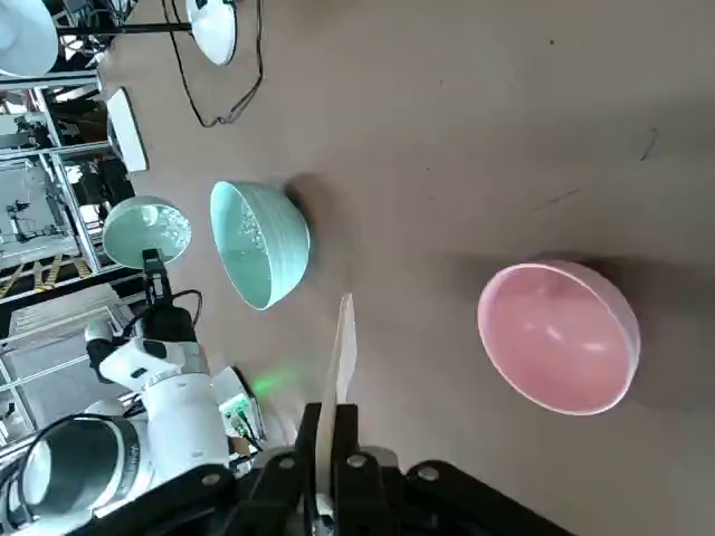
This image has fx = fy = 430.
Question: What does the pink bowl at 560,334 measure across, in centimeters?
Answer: 11.7 cm

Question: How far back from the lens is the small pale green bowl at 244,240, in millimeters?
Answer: 722 mm

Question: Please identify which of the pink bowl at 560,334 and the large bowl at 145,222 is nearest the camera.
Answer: The pink bowl

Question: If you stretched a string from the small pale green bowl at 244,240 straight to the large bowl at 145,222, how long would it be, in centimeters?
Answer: 16.9 cm

